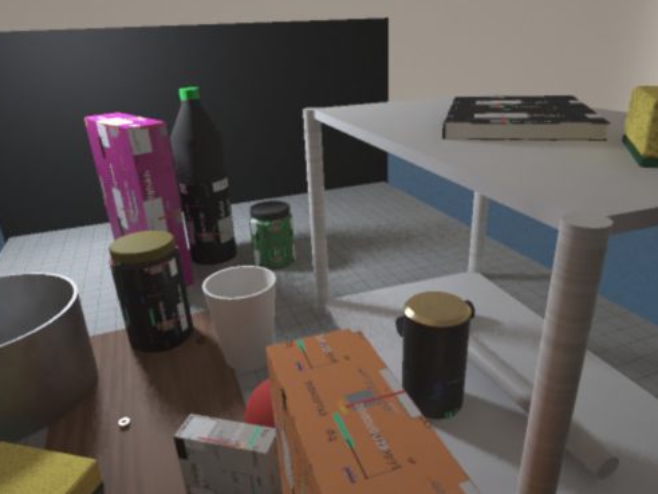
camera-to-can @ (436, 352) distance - 468 mm
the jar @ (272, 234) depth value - 856 mm
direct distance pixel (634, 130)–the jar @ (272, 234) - 607 mm
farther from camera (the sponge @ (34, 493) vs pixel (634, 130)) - the sponge @ (34, 493)
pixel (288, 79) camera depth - 1204 mm
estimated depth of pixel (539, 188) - 279 mm
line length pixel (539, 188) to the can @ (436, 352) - 234 mm
